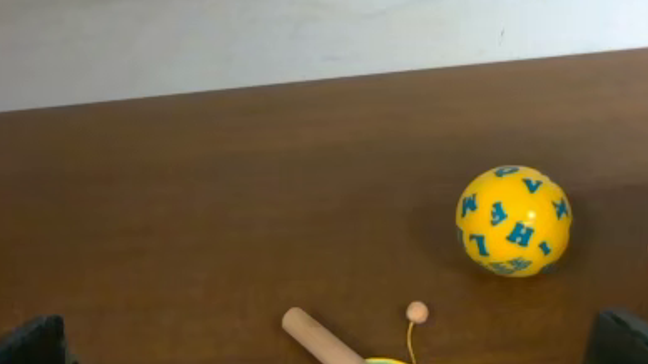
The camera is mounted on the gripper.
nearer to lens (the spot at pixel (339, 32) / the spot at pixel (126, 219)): the spot at pixel (126, 219)
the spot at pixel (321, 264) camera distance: 375 mm
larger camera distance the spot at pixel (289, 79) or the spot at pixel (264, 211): the spot at pixel (289, 79)
